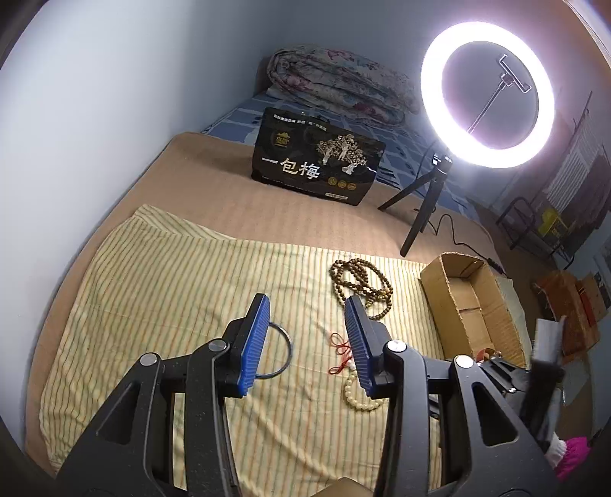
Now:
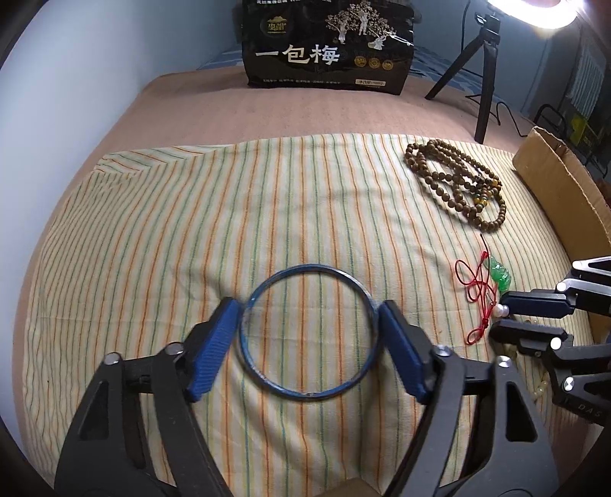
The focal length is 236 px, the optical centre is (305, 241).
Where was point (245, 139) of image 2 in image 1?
[242, 235]
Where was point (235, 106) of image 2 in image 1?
[239, 198]
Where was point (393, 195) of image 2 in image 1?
[313, 292]
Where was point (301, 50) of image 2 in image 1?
[293, 164]
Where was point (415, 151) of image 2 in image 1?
[339, 265]
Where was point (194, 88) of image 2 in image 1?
[212, 160]
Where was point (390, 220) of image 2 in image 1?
[306, 306]
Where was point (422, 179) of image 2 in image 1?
[335, 284]
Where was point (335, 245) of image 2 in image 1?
[275, 313]
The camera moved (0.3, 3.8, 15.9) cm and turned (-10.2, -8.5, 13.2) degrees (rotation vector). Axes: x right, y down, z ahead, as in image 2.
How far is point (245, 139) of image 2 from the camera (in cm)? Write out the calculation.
Match in image 1: (242, 235)
Lens distortion: too large to triangulate
Depth by eye ≈ 19.8 cm
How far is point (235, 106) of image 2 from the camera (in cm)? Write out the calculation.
Match in image 1: (239, 198)
Lens distortion: too large to triangulate
Depth by eye ≈ 24.1 cm
